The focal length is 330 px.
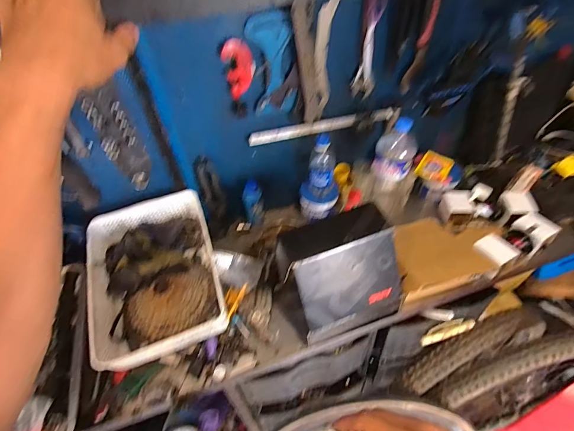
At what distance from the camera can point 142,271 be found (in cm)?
65.4

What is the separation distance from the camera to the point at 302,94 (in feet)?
2.378

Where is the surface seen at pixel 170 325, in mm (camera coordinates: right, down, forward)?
(-225, 214, 641)

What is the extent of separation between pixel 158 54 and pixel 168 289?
1.447ft

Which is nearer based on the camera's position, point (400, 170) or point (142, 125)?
point (142, 125)

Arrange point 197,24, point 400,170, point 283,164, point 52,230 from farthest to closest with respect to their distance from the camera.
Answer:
point 283,164
point 400,170
point 197,24
point 52,230

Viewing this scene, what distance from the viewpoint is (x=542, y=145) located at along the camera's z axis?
1009mm

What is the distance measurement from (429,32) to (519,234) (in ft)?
1.708

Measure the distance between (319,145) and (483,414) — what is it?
114.3 centimetres

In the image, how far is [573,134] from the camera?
99.6cm

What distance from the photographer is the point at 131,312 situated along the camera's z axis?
0.665m

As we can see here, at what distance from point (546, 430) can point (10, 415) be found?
1.216 m

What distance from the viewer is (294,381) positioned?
77.2 centimetres

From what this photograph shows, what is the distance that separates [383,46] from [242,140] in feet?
1.235

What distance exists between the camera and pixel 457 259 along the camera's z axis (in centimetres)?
78.6

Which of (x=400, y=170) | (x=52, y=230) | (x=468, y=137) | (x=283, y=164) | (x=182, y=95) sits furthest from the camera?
(x=468, y=137)

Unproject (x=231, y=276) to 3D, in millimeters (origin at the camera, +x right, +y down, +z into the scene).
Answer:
(-134, 146, 789)

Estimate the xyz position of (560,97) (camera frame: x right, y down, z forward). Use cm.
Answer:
(82.5, -35.6, 99.7)

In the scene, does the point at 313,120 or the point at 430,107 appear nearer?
the point at 313,120

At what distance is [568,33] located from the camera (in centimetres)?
87.5

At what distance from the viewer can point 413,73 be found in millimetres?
798

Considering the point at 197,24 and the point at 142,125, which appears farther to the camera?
the point at 142,125

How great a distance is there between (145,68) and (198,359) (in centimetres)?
57.0
